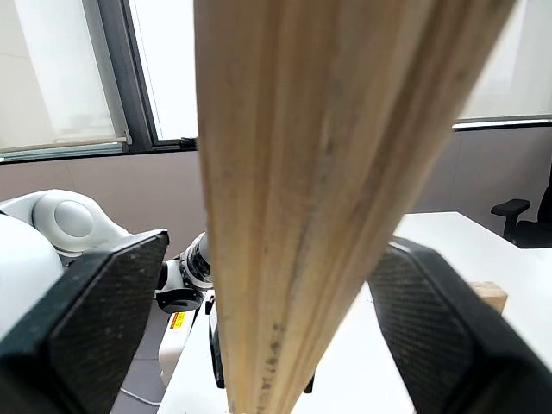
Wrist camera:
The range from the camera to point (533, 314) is 448 mm.
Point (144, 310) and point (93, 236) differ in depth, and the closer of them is point (144, 310).
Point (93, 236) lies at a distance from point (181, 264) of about 104 mm.
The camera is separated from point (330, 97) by 37 mm.
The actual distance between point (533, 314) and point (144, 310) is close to 628 mm.
